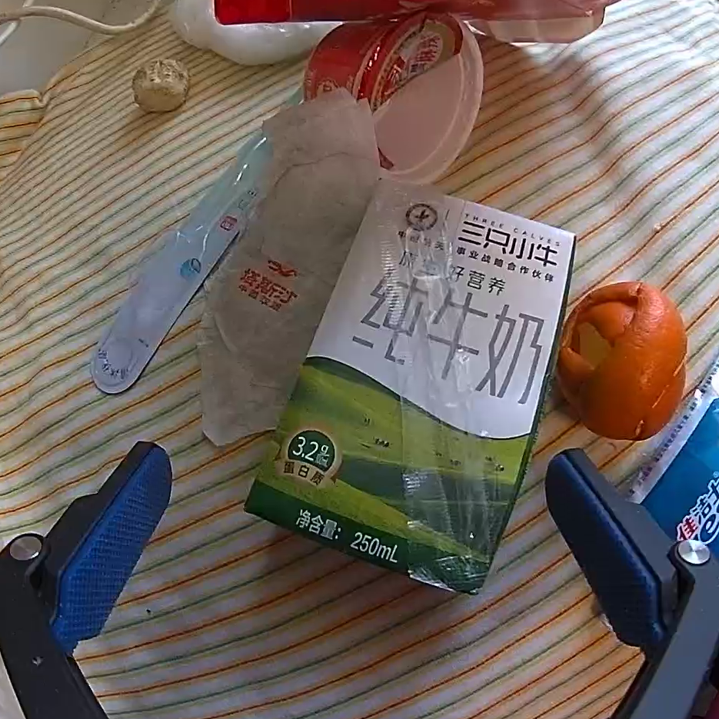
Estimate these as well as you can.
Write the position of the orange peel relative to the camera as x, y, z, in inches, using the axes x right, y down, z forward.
(2.8, 0.4, 4.4)
